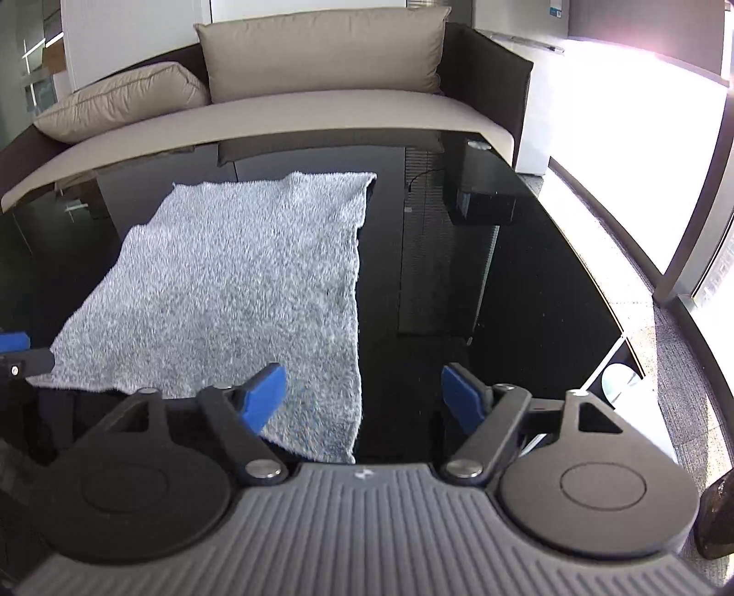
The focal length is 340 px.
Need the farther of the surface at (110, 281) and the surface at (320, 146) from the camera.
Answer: the surface at (320, 146)
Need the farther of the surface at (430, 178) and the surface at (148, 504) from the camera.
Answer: the surface at (430, 178)
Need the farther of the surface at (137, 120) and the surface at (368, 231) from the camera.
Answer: the surface at (137, 120)
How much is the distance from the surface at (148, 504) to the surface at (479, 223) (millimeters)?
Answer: 328 millimetres
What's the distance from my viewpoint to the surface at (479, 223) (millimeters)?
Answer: 315 millimetres
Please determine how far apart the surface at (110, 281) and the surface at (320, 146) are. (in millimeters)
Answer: 362 millimetres
